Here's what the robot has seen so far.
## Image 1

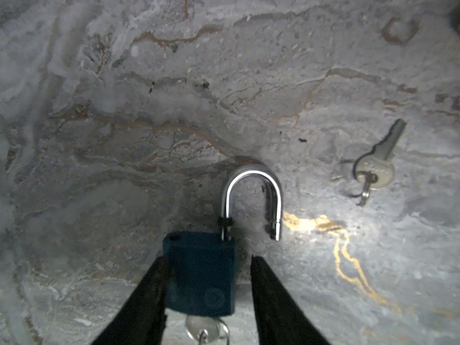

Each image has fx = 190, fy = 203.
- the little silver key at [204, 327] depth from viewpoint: 12 cm
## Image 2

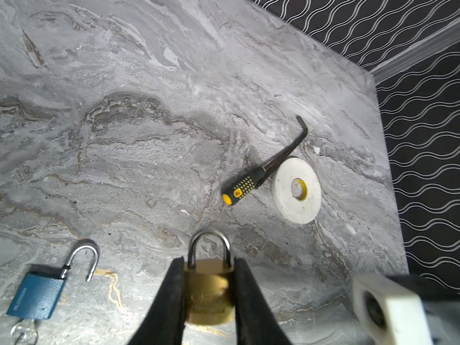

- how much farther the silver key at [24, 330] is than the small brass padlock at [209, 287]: 10 cm
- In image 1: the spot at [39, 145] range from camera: 10 cm
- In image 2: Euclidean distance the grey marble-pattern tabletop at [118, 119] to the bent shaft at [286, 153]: 31 cm
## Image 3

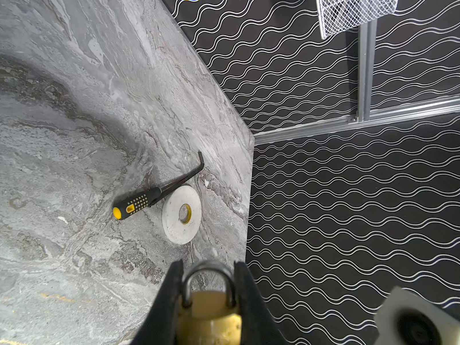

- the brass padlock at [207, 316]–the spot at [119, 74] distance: 37 cm
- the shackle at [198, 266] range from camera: 9 cm
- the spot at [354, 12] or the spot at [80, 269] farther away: the spot at [354, 12]
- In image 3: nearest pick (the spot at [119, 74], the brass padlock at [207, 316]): the brass padlock at [207, 316]
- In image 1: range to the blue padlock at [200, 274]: 9 cm
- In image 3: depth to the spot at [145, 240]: 35 cm
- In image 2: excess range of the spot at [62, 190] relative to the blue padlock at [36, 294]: 3 cm
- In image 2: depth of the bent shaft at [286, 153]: 40 cm
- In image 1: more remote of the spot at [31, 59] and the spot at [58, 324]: the spot at [58, 324]
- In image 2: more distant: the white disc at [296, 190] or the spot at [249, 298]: the white disc at [296, 190]
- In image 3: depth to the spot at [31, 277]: 21 cm
